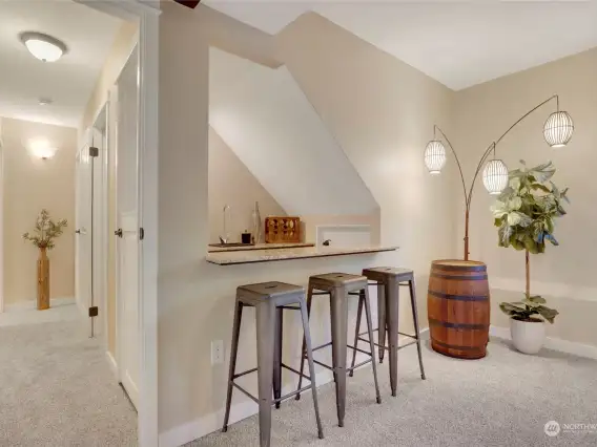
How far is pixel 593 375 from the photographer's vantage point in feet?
8.24

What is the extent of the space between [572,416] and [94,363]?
121 inches

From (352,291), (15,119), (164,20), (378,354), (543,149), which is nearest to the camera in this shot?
(164,20)

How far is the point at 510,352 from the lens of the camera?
9.59 feet

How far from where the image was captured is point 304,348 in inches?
81.9

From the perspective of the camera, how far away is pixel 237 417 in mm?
1879

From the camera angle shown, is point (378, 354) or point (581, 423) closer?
point (581, 423)

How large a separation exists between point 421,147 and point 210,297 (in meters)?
2.34

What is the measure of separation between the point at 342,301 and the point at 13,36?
2.77m

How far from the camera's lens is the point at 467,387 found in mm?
2277

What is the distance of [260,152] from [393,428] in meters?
2.31

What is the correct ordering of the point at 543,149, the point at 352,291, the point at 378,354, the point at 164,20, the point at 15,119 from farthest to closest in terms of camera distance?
the point at 15,119 > the point at 543,149 > the point at 378,354 > the point at 352,291 > the point at 164,20

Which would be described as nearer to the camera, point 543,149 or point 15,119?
point 543,149

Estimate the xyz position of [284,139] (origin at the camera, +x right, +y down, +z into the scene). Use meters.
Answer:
(-0.11, -0.67, 2.76)

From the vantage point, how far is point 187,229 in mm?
1719

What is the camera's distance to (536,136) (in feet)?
10.3

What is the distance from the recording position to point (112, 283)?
8.08 feet

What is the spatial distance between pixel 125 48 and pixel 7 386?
227 centimetres

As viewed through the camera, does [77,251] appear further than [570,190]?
Yes

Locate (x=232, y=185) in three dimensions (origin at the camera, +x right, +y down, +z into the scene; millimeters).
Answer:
(-662, -385, 3500)

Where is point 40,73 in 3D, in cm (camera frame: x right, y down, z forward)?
(-217, -126, 287)

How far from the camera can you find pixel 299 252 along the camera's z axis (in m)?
2.18

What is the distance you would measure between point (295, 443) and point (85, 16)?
2677 millimetres
